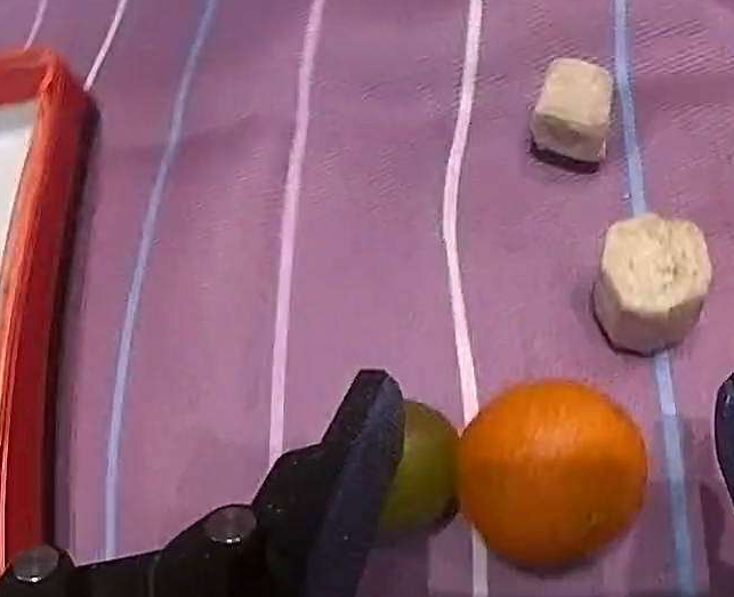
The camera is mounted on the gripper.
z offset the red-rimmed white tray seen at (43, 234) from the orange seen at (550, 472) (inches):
2
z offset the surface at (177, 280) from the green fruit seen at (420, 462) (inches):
2
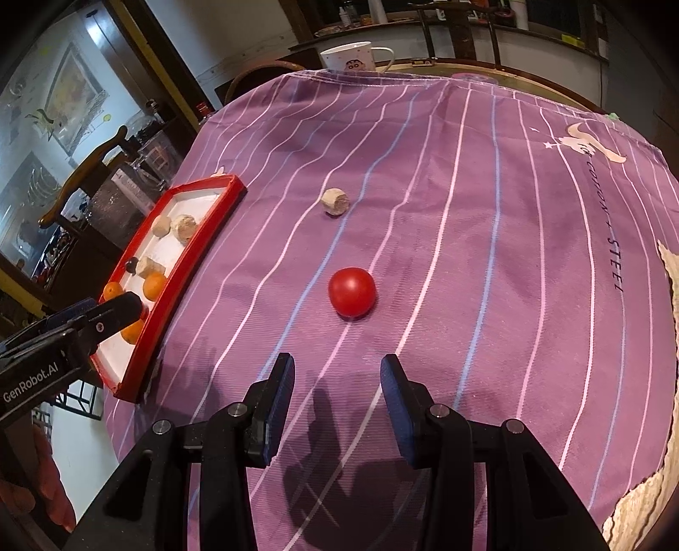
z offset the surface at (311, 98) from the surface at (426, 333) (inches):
10
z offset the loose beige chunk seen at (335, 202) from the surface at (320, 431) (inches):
3
